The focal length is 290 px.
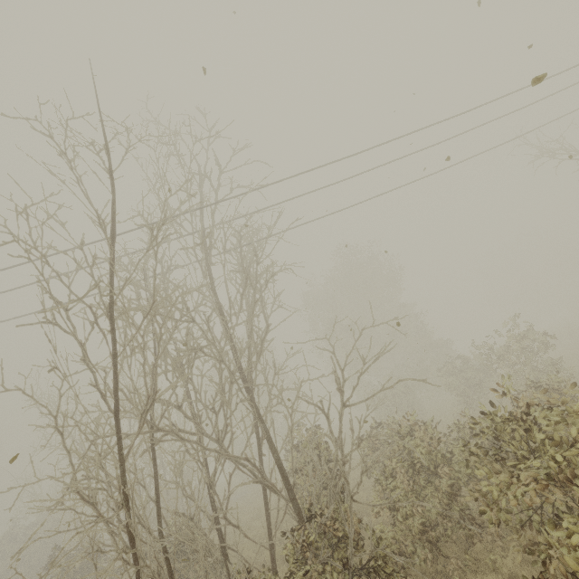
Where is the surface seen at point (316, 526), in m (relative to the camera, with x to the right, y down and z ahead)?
(0.57, 5.06, 6.17)

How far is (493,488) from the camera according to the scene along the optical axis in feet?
14.4

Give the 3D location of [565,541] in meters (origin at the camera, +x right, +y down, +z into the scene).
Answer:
(3.51, 3.20, 3.68)

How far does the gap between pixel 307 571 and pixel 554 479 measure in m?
4.27

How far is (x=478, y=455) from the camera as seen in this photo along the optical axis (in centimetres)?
525

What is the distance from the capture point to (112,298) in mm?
4242

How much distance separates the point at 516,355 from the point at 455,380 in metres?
4.77

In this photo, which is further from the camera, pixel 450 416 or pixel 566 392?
pixel 450 416

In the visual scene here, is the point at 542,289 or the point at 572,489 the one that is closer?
the point at 572,489

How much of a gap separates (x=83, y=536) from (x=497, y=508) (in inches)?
242

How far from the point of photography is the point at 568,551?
3627mm

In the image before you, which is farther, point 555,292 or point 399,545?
point 555,292

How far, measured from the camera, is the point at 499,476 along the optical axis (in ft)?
14.2

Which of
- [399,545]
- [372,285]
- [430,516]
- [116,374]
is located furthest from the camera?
[372,285]

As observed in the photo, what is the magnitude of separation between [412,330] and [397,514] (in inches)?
856

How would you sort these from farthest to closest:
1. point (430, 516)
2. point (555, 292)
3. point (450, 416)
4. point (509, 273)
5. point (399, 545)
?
point (509, 273)
point (555, 292)
point (450, 416)
point (399, 545)
point (430, 516)

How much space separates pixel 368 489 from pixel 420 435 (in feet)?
24.7

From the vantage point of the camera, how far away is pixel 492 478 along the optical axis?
4.55 m

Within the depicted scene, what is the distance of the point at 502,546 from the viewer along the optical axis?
21.3 feet
